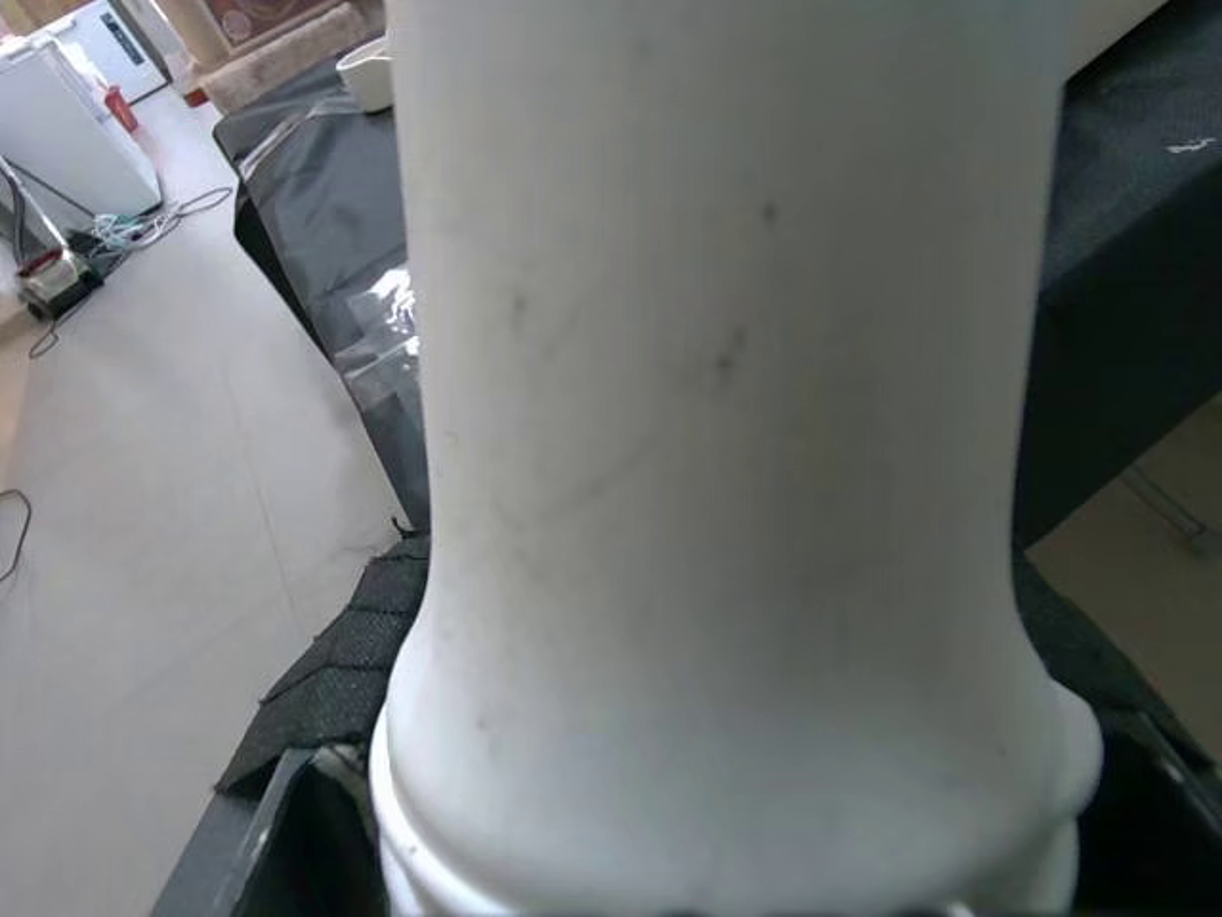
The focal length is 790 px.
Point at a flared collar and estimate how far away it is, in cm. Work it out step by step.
Pixel: (736, 803)
Endpoints: (428, 458), (1014, 458)
Apparent span = 1014 - 428 = 586 px
Actual span ≈ 4.5 cm
Distance = focal length · actual span / apparent span = 790 · 4.5 / 586 = 6.1 cm
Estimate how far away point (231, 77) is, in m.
1.078
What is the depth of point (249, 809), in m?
0.062
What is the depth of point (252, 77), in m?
1.089
